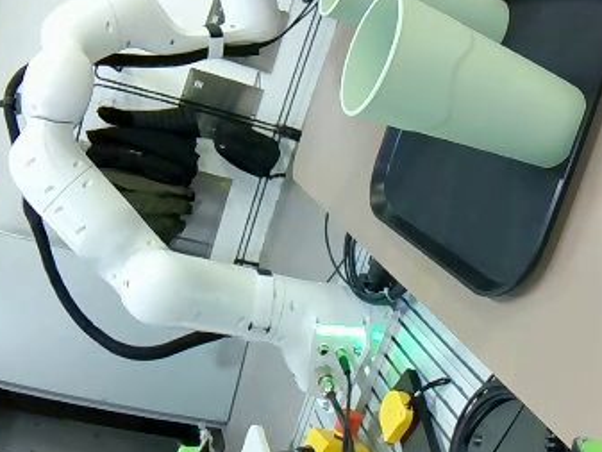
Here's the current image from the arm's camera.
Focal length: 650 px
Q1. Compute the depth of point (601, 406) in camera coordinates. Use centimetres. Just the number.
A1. 34.9

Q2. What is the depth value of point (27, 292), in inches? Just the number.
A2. 168.8

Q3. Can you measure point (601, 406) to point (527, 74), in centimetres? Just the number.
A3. 22.1

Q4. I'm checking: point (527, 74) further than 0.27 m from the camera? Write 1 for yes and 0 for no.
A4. 1

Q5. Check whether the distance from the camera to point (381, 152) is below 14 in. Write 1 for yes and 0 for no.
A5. 0

